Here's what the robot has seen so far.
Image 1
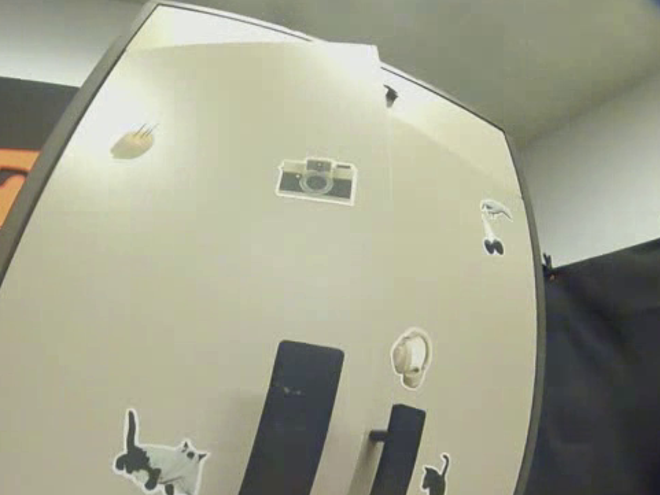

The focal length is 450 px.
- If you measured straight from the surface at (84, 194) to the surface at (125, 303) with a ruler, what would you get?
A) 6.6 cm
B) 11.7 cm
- B)
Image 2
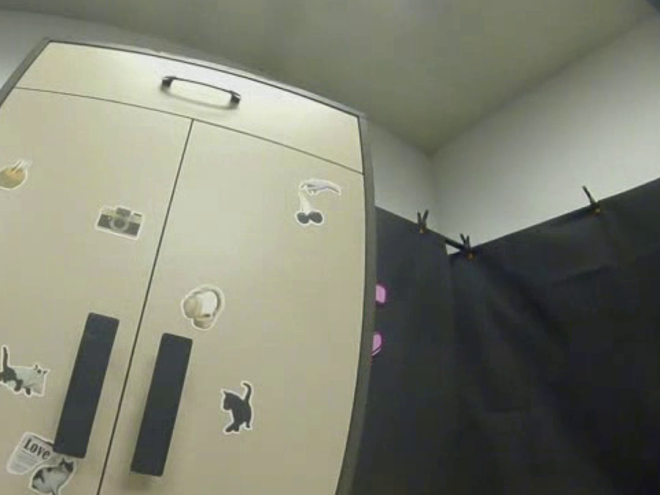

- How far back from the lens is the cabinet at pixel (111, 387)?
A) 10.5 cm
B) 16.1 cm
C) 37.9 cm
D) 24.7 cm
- C)
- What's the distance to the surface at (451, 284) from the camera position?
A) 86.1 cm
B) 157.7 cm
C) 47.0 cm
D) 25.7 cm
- B)
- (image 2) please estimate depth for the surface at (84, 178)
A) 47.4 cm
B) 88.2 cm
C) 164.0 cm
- A)
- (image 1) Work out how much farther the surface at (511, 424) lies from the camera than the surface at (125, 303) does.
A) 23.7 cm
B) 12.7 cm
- B)
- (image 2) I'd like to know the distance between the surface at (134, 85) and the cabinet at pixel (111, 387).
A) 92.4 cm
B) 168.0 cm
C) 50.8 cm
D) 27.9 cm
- C)
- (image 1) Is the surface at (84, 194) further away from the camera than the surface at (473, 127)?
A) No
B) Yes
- A)
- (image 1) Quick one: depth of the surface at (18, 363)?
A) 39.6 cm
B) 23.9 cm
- B)
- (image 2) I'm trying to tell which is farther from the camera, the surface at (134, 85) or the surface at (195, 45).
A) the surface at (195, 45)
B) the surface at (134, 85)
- A)
